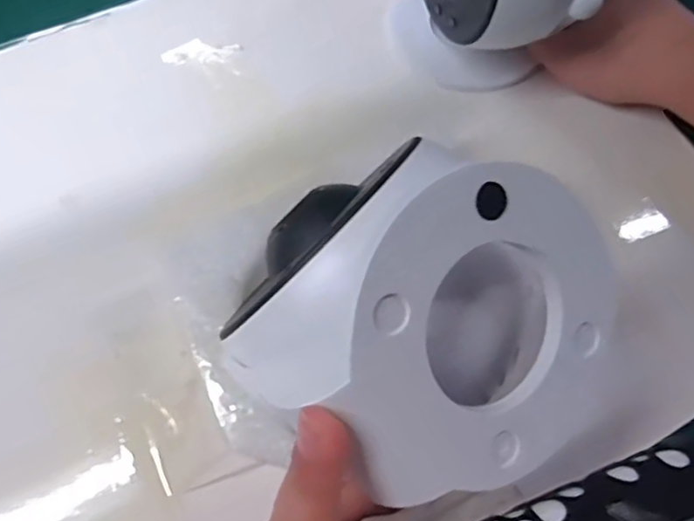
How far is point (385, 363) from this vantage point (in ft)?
0.55

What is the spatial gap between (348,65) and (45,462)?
25.5 centimetres

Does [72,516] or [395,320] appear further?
[72,516]

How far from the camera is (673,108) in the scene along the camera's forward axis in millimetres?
344

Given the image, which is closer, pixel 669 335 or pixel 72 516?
pixel 72 516

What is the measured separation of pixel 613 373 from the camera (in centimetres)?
30.5

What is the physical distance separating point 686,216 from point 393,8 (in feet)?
0.65

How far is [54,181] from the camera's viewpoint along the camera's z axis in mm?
323

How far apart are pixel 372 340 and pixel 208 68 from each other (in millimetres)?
248

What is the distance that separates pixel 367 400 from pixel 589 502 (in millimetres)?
88

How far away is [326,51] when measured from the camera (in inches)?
14.36

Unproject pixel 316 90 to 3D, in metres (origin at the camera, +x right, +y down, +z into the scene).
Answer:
(-0.018, -0.097, 0.356)

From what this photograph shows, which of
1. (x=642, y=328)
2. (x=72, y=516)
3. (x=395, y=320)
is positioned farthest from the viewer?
(x=642, y=328)

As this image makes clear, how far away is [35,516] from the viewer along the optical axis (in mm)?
265

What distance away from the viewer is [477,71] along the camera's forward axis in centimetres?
35.7

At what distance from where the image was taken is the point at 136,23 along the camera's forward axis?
1.205 feet

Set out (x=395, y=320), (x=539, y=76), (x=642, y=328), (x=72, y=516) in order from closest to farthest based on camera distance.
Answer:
(x=395, y=320) → (x=72, y=516) → (x=642, y=328) → (x=539, y=76)

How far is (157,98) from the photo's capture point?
13.64 inches

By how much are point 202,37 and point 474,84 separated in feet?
0.52

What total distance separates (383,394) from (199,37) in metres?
0.27

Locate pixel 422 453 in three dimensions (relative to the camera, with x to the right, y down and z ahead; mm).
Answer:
(20, 53, 177)

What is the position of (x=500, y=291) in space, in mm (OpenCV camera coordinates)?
(49, 9, 205)
